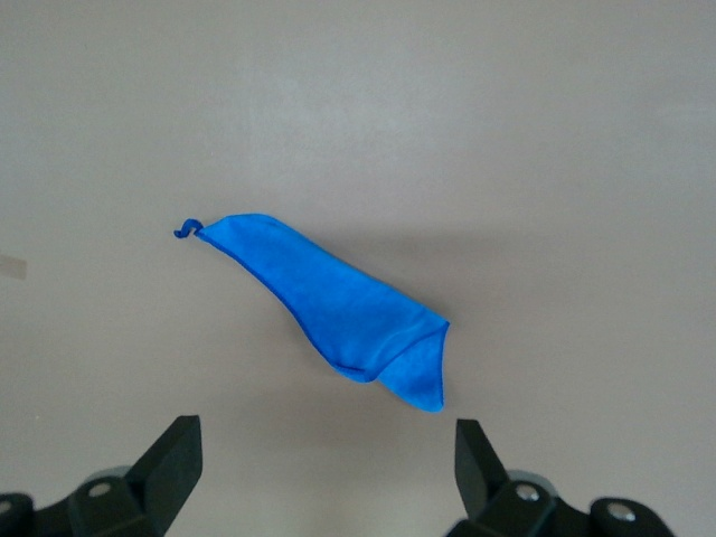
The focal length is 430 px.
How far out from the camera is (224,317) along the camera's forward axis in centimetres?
51.1

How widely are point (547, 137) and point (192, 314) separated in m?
0.451

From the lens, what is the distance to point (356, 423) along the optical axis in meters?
0.544

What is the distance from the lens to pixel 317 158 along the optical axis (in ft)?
1.554

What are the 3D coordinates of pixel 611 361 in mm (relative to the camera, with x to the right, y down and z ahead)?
(310, 113, 531)

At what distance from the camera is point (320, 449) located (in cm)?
55.0

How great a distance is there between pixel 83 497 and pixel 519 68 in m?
0.503

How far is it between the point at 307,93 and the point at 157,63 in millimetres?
159

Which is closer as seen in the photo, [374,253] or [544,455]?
[374,253]

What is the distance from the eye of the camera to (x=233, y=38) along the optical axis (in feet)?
1.462

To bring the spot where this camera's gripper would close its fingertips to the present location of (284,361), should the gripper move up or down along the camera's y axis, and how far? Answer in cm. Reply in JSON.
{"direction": "down", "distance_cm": 5.1}

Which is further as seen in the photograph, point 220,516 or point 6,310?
point 220,516

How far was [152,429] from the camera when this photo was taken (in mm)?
539

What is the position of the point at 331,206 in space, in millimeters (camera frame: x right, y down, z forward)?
(-33, -72, 486)

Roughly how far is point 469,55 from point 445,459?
481 millimetres

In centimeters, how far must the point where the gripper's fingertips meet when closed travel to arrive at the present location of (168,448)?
5.9

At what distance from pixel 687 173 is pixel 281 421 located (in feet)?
1.830

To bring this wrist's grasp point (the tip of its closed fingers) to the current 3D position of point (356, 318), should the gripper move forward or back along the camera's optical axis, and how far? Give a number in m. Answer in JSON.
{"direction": "forward", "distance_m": 0.337}

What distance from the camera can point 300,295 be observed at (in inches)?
19.53

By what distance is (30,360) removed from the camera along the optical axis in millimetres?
518

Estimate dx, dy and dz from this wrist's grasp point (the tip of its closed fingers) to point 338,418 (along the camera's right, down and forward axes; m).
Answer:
(-0.017, 0.127, 0.378)

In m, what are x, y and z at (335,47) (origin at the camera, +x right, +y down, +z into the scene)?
(-0.027, -0.232, 0.449)

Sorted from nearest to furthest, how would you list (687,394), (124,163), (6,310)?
1. (124,163)
2. (6,310)
3. (687,394)

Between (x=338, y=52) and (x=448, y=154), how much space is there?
15.9cm

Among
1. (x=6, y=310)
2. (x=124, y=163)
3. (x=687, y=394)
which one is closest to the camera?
(x=124, y=163)

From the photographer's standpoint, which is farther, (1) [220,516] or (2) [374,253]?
(1) [220,516]

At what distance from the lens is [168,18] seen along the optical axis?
17.34 inches
